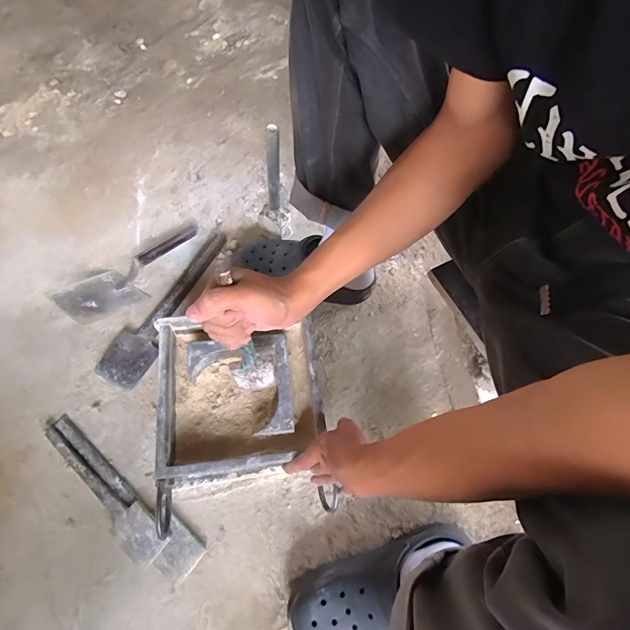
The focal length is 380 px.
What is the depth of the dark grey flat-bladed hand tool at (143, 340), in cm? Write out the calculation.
Edges: (222, 233), (109, 382)
Real size across the line of sight ≈ 35.3 cm
Size in pixels = sqrt((222 - 109)^2 + (382 - 233)^2) = 187 px
Depth = focal length * real size / size in pixels = 380 * 35.3 / 187 = 71.7 cm
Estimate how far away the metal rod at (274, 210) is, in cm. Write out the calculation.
Edges: (268, 124), (281, 238)
Real size across the line of sight ≈ 20.5 cm
Size in pixels = sqrt((281 - 268)^2 + (238 - 124)^2) = 115 px
Depth = focal length * real size / size in pixels = 380 * 20.5 / 115 = 67.7 cm
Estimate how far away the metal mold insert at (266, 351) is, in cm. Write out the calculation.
Edges: (189, 378), (291, 378)
Real size across the line of sight ≈ 15.1 cm
Size in pixels = 291 - 189 = 102 px
Depth = focal length * real size / size in pixels = 380 * 15.1 / 102 = 56.3 cm
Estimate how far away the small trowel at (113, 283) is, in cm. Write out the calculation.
Edges: (52, 301), (197, 227)
Real size across the line of sight ≈ 30.5 cm
Size in pixels = sqrt((197 - 52)^2 + (301 - 227)^2) = 163 px
Depth = focal length * real size / size in pixels = 380 * 30.5 / 163 = 71.1 cm
